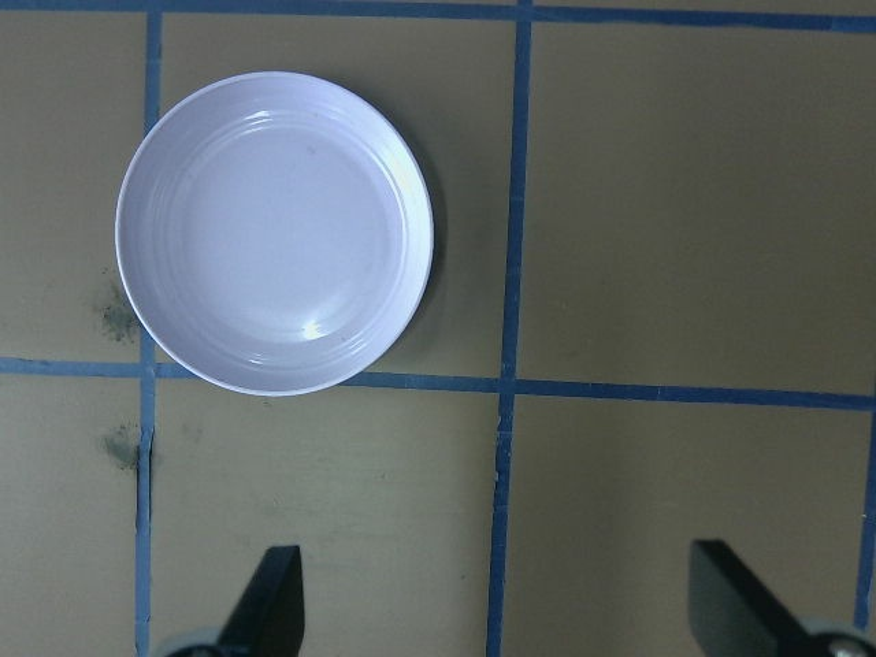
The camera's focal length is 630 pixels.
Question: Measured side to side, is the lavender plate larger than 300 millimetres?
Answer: no

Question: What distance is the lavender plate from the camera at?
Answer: 415 millimetres

